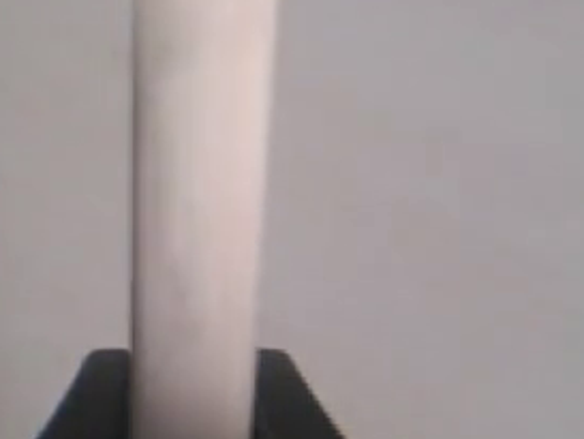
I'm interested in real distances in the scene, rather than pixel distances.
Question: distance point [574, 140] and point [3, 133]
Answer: 153 mm.

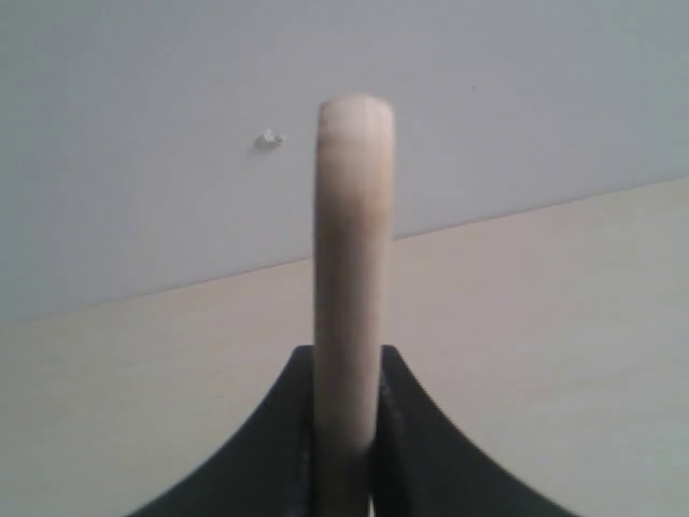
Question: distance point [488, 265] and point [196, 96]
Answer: 279 mm.

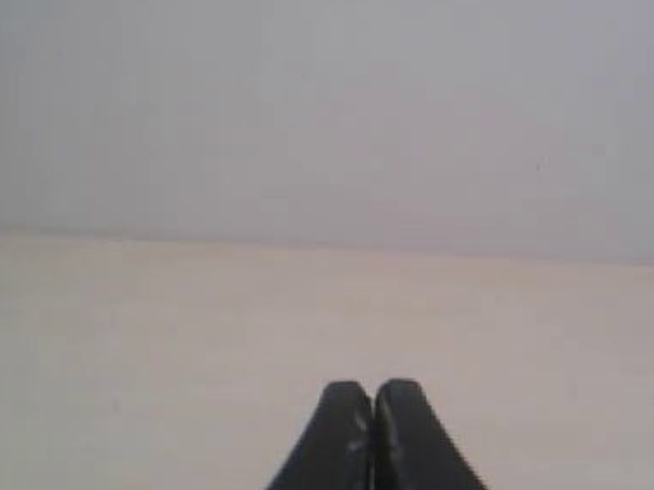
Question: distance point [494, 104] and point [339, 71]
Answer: 123 mm.

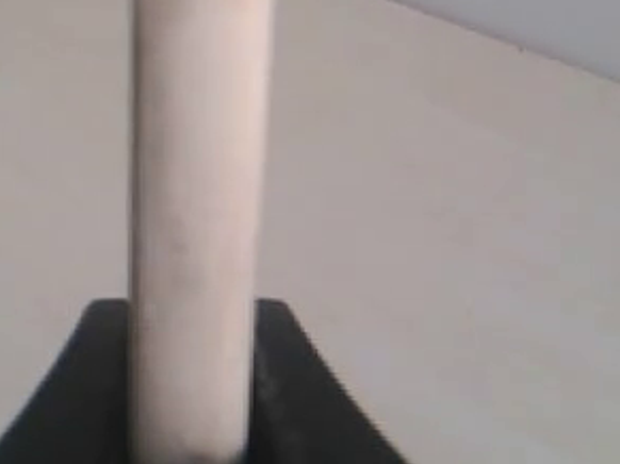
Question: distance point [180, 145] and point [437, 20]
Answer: 395 mm.

